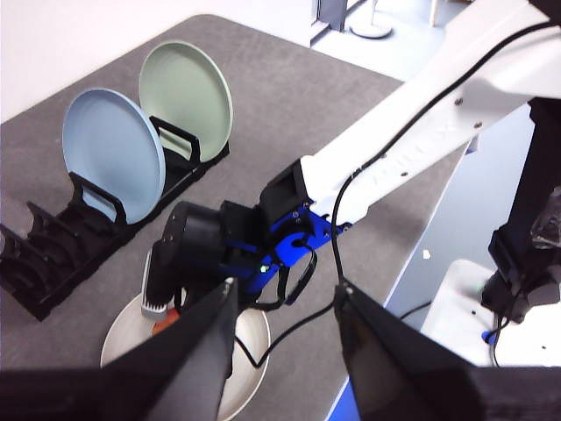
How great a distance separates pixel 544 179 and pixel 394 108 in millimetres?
201

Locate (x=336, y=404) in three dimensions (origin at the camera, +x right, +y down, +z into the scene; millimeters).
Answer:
(59, 233, 481)

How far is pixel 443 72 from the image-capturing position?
11.46 inches

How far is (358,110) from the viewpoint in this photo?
858mm

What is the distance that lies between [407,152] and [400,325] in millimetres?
246

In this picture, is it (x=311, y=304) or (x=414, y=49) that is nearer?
(x=311, y=304)

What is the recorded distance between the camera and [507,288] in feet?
1.67

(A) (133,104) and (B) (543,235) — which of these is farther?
(A) (133,104)

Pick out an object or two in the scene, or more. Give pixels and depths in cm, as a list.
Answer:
- rack (53, 254): 56.4 cm
- sage-green plate (186, 87): 68.1 cm
- blue plate (114, 153): 60.9 cm

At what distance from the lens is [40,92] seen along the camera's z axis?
0.83 metres

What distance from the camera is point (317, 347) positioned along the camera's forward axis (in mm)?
523

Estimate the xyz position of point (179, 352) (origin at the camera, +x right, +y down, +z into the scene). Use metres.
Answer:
(-0.023, 0.030, 0.085)

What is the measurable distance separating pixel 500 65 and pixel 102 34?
88.8cm

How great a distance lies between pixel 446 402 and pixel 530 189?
43.6 centimetres

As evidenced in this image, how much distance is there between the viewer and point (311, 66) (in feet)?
3.17

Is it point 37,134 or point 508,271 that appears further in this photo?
point 37,134

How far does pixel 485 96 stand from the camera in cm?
28.3

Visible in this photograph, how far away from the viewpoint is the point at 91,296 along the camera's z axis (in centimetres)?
55.8
